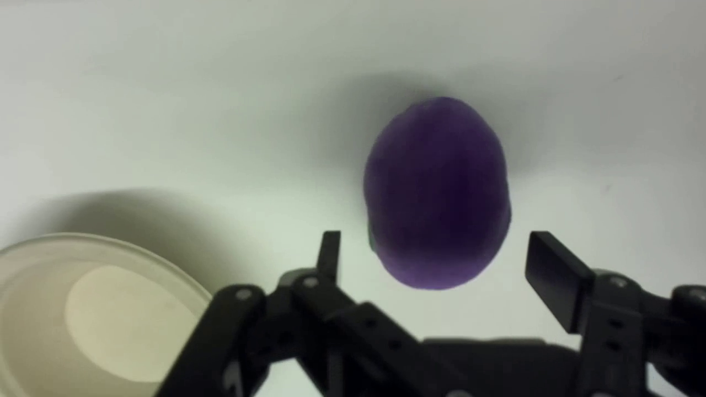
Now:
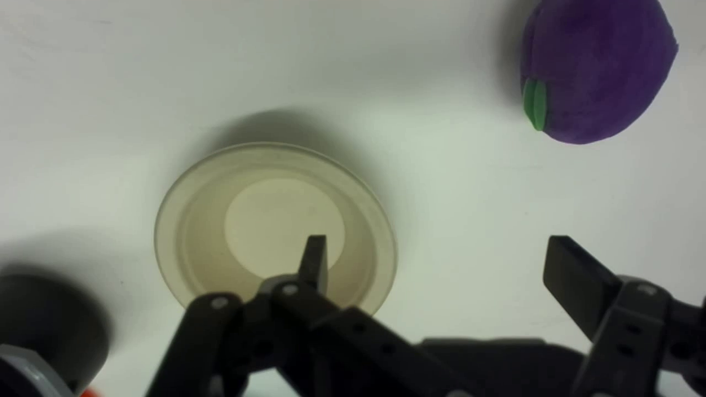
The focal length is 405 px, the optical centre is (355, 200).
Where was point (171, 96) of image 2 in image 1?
[5, 160]
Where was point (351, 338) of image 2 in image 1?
on the gripper
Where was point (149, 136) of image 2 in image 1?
out of view
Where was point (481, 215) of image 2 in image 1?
hidden
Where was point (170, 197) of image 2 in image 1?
out of view
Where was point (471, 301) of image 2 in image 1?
out of view
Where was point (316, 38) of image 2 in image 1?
[176, 117]
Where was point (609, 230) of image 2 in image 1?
hidden
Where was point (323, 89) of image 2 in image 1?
[185, 173]
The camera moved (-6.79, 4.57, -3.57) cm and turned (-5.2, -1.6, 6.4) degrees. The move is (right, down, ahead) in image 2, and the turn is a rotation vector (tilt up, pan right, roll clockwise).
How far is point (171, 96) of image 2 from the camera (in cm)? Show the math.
In image 1: (5, 160)
Lens distortion: small
With the camera's turn undone = (5, 160) rotated by (5.2, 1.6, -6.4) degrees = (17, 162)
Shift in x = 17 − 171 = -154 px
Pixels from centre = 17 − 355 = -338 px
Depth = (focal length × move right − pixels from centre × move ahead) / shift = (405 × (-6.79) − (-338) × (-3.57)) / (-154) = (-2749.95 − 1206.66) / (-154) = -3956.61 / (-154) = 25.7 cm
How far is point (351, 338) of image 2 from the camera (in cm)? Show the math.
In image 1: it moves with the camera, so can't triangulate
Estimated depth ≈ 8.9 cm
